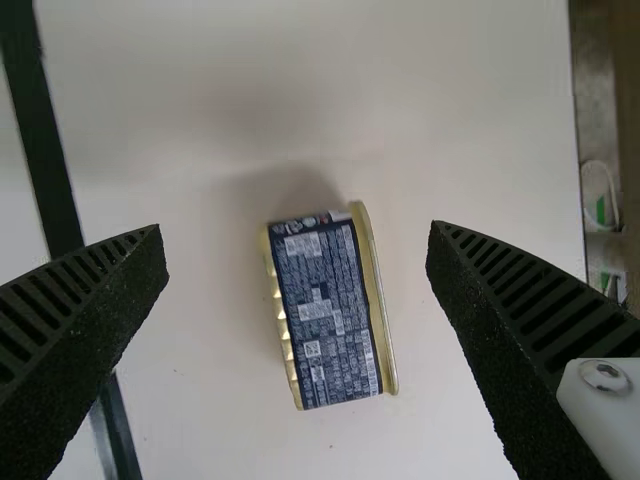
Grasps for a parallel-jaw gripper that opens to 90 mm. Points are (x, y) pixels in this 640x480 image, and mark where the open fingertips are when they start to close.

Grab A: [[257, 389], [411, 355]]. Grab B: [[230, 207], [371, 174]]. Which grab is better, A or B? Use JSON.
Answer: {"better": "A", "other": "slips"}

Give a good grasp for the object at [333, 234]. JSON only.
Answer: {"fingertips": [[252, 313], [389, 283]]}

